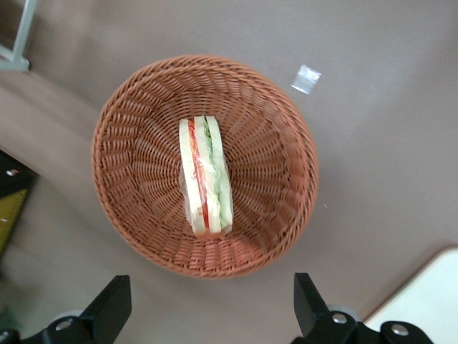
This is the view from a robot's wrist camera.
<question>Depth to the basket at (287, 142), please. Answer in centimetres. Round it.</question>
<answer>I'd estimate 36 centimetres.</answer>
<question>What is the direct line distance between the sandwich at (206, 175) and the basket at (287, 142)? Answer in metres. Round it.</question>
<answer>Around 0.12 metres, point to point.</answer>
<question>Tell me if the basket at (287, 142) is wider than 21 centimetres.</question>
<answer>yes</answer>
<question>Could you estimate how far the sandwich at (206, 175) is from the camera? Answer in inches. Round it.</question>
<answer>Somewhere near 12 inches.</answer>
